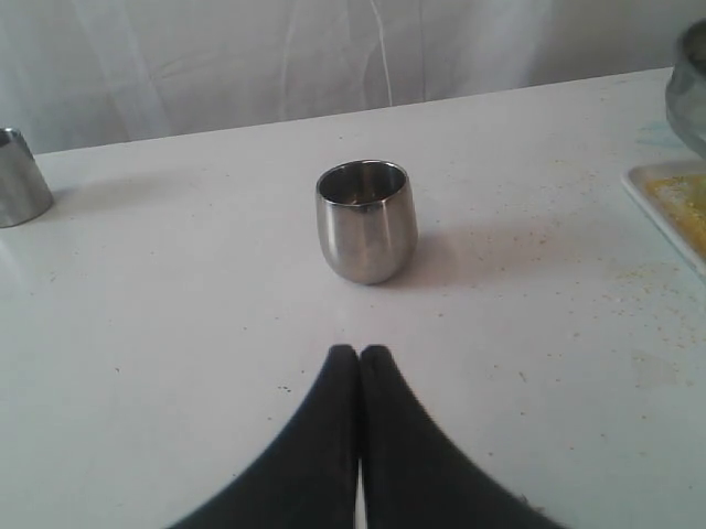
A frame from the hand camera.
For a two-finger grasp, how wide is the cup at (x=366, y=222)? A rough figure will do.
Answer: 7 centimetres
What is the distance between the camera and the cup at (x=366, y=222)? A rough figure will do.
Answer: 36 centimetres
